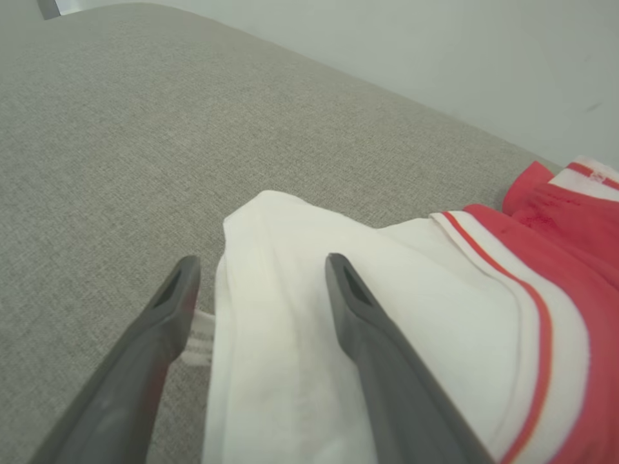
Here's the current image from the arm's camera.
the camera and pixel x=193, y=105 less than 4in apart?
no
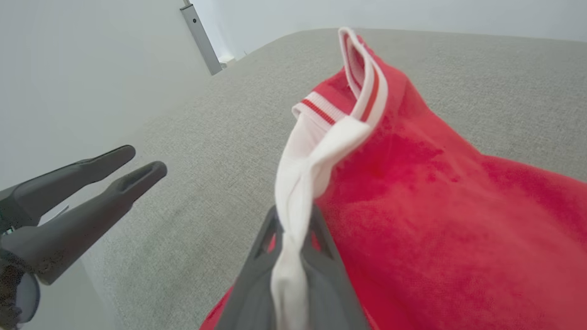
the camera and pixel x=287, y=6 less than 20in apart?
no
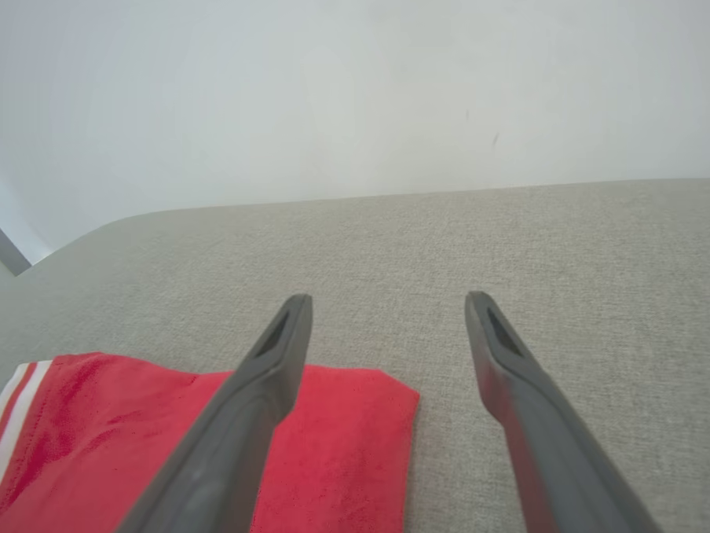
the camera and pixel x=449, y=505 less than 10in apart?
yes
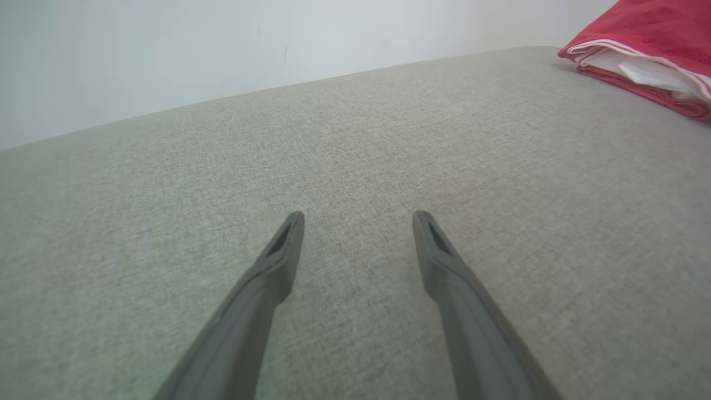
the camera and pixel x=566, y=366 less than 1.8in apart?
no
